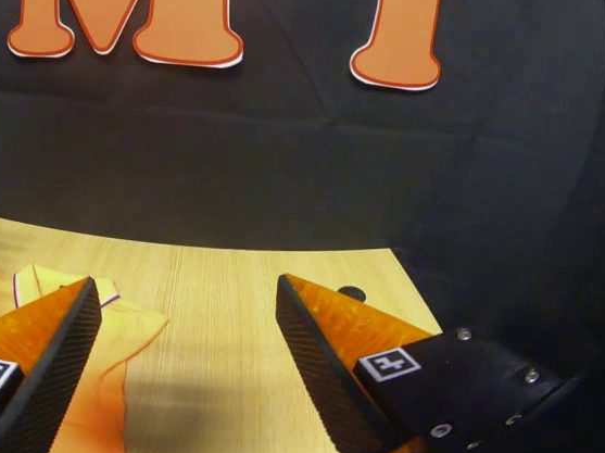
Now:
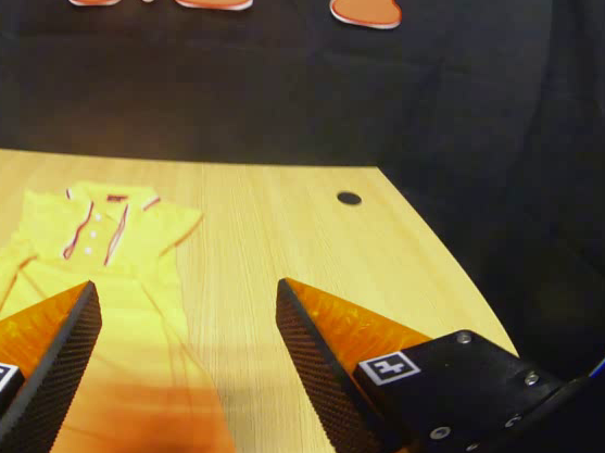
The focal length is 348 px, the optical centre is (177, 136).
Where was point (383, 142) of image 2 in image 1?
[403, 224]
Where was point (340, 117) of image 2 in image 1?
[350, 200]
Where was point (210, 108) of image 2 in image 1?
[186, 187]
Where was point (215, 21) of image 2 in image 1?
[194, 81]
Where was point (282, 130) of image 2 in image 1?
[277, 215]
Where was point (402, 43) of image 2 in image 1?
[438, 110]
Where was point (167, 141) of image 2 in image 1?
[136, 220]
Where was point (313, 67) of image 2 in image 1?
[321, 142]
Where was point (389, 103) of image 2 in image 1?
[412, 182]
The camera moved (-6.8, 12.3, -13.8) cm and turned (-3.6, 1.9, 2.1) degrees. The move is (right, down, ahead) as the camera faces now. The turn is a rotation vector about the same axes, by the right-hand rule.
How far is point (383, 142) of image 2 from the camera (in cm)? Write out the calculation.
In image 1: (403, 224)
Lens distortion: too large to triangulate
Depth by eye ≈ 70.3 cm
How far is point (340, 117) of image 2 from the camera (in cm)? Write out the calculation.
In image 1: (350, 200)
Lens distortion: too large to triangulate
Depth by eye ≈ 68.3 cm
